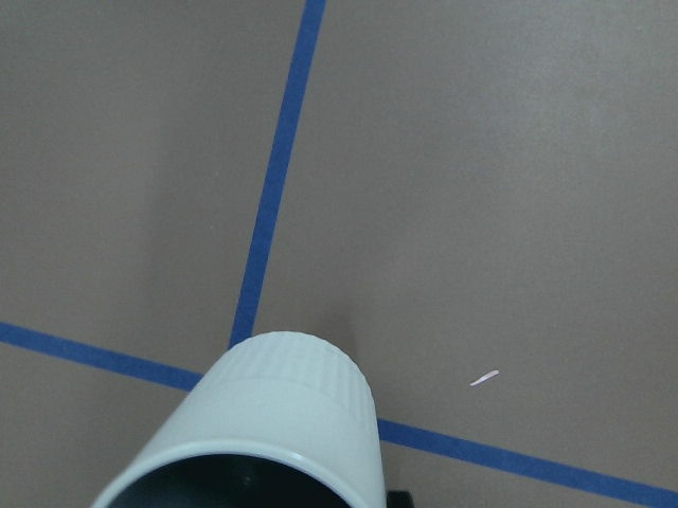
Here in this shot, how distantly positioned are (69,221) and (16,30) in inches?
4.00

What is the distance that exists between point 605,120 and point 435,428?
169 millimetres

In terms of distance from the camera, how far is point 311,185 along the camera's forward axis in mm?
239

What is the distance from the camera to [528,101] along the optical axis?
0.775 ft

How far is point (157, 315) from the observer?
240mm

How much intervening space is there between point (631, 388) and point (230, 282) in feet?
0.651

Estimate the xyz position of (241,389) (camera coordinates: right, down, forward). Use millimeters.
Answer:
(-26, 36, 129)

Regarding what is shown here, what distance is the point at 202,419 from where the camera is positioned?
4.64 inches

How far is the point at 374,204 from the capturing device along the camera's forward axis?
0.238m

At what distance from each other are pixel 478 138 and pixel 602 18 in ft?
0.274

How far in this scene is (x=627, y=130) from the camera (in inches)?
9.22

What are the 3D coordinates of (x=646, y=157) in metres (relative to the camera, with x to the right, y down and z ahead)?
(0.146, -0.046, 0.233)

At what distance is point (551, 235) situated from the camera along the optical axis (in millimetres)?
234

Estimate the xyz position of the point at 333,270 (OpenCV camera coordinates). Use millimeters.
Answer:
(-3, 9, 238)

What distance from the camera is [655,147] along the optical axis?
0.766 feet

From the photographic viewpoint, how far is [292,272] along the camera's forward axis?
0.782 ft

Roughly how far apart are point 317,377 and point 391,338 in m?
0.099

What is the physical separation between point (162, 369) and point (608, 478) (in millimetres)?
219
